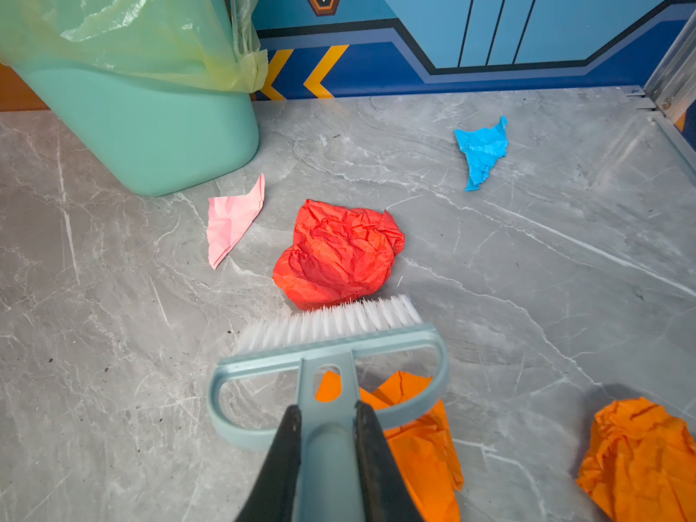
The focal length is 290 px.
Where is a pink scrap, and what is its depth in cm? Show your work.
Location: (232, 221)
Edges: (208, 200), (248, 228)
Size in the image = sqrt((248 - 208)**2 + (228 - 200)**2) = 49 px
Physical size ~ 5.4 cm
Depth = focal length * physical size / size in the image = 290 * 5.4 / 49 = 32.0 cm
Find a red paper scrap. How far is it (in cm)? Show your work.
Location: (337, 252)
Edges: (293, 239), (387, 280)
Size in the image = sqrt((387 - 293)**2 + (280 - 239)**2) = 103 px
Physical size ~ 8.8 cm
Depth = focal length * physical size / size in the image = 290 * 8.8 / 103 = 24.8 cm
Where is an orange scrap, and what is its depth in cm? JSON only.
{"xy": [418, 434], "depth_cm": 17.9}
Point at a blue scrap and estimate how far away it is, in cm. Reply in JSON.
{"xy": [481, 151], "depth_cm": 33.7}
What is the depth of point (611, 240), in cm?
26.1
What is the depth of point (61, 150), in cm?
46.0
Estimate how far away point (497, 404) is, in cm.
20.3
